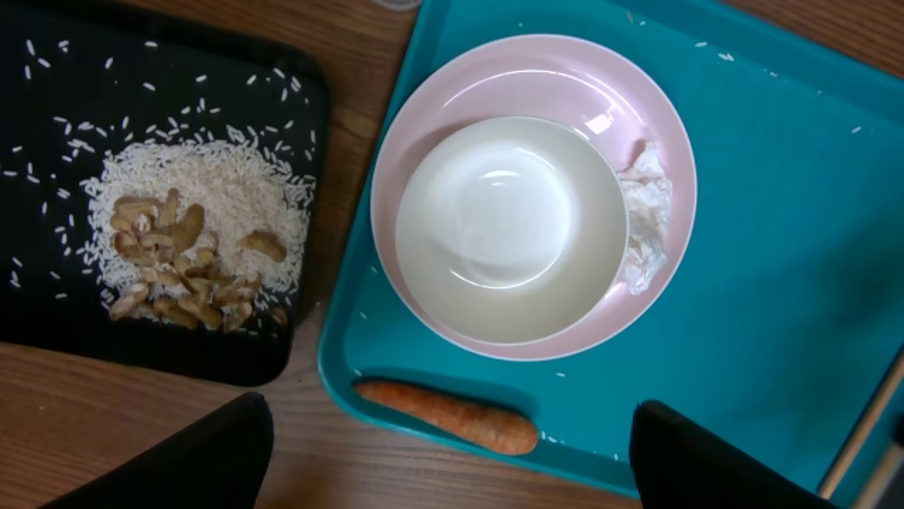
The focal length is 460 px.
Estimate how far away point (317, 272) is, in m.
0.288
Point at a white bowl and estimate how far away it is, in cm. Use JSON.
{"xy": [513, 218], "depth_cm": 27.7}
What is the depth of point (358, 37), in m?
0.256
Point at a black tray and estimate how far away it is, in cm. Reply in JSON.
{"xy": [76, 91], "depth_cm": 25.6}
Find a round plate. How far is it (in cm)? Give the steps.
Pixel: (554, 78)
Endpoints: (372, 197), (695, 197)
Size in the image = 695 - 372 = 323 px
True size ≈ 18.5 cm
Depth = focal length * true size / size in the image = 460 * 18.5 / 323 = 26.3 cm
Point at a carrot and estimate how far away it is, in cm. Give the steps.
Pixel: (485, 424)
Endpoints: (358, 383), (535, 442)
Size in the image = sqrt((535 - 358)^2 + (442 - 383)^2) = 187 px
True size ≈ 12.1 cm
Depth = focal length * true size / size in the image = 460 * 12.1 / 187 = 29.8 cm
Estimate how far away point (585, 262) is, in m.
0.267
